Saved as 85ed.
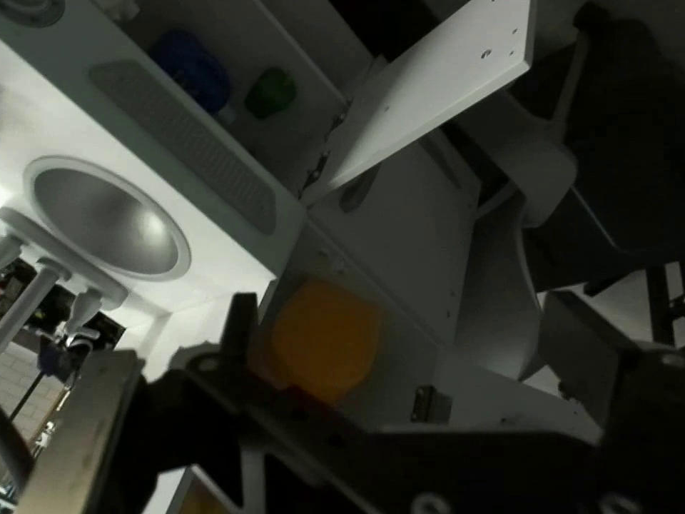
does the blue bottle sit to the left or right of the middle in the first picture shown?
Left
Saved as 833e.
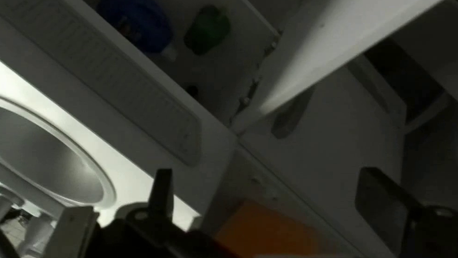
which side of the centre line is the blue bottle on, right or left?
Left
